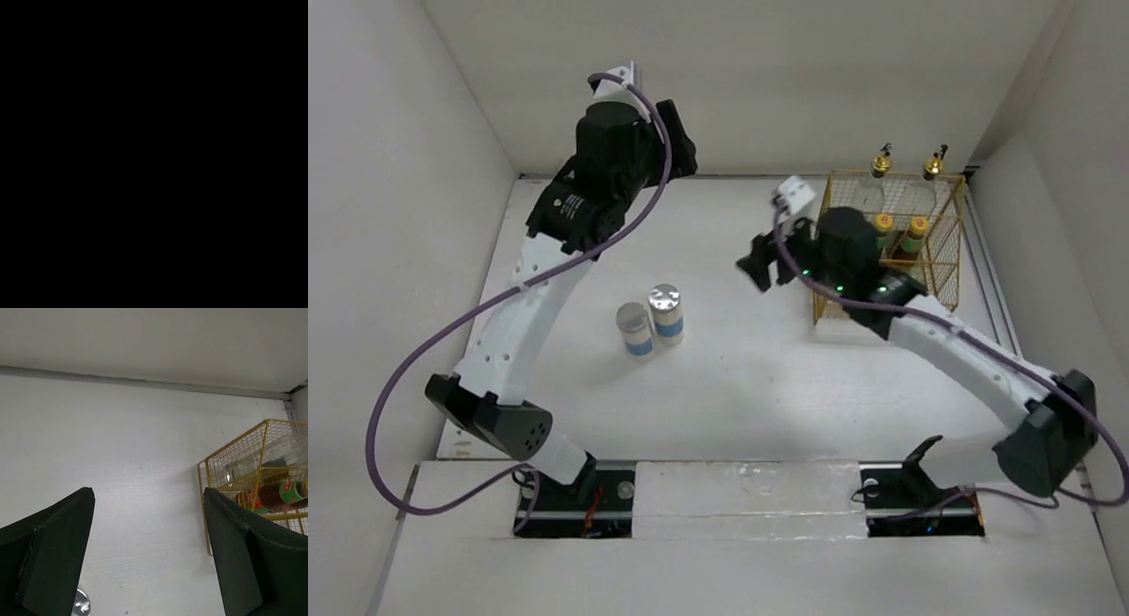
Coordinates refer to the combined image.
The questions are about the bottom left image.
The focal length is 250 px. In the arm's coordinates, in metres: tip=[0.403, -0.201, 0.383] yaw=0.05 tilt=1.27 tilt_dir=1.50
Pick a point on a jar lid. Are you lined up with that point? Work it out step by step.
Jar lid: pixel (80, 605)
Spot straight below the gripper: (86, 538)
Offset right in the picture ≈ -0.014 m
Offset up in the picture ≈ -0.092 m
Picture right, in the arm's axes = (cos(yaw), sin(yaw)) = (cos(0.05), sin(0.05)) = (0.999, 0.050)
Picture up, in the arm's axes = (-sin(yaw), cos(yaw)) = (-0.050, 0.999)
Move = offset right * picture right + offset up * picture up = -0.014 * (0.999, 0.050) + (-0.092) * (-0.050, 0.999) = (-0.009, -0.093) m
Goal = tip + move = (0.403, -0.201) + (-0.009, -0.093) = (0.394, -0.294) m
Distance to move = sqrt((-0.009)^2 + (-0.093)^2) = 0.093 m
Lined up (within 0.02 m)? 0.093 >= 0.02, so no
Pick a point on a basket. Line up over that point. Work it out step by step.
Basket: pixel (233, 469)
Spot straight below the gripper: (86, 538)
Offset right in the picture ≈ 0.298 m
Offset up in the picture ≈ 0.147 m
Picture right, in the arm's axes = (cos(yaw), sin(yaw)) = (cos(0.05), sin(0.05)) = (0.999, 0.050)
Picture up, in the arm's axes = (-sin(yaw), cos(yaw)) = (-0.050, 0.999)
Move = offset right * picture right + offset up * picture up = 0.298 * (0.999, 0.050) + 0.147 * (-0.050, 0.999) = (0.290, 0.162) m
Goal = tip + move = (0.403, -0.201) + (0.290, 0.162) = (0.693, -0.039) m
Distance to move = sqrt(0.290^2 + 0.162^2) = 0.332 m
Already lined up (within 0.02 m)? 0.332 >= 0.02, so no
